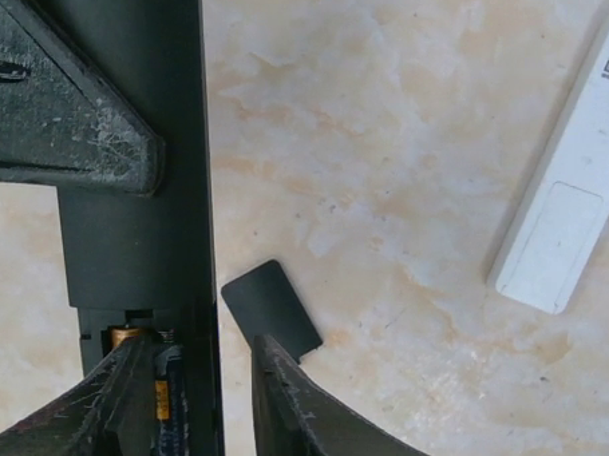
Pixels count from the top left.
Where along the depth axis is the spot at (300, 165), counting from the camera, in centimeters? Approx. 33.2 cm.
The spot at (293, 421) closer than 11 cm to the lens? Yes.
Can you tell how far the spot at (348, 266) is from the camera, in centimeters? Approx. 33.1 cm.
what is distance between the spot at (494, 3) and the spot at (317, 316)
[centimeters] Approx. 19.0 cm.
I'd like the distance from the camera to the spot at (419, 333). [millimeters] Approx. 329 mm.
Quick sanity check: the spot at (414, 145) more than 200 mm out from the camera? Yes.
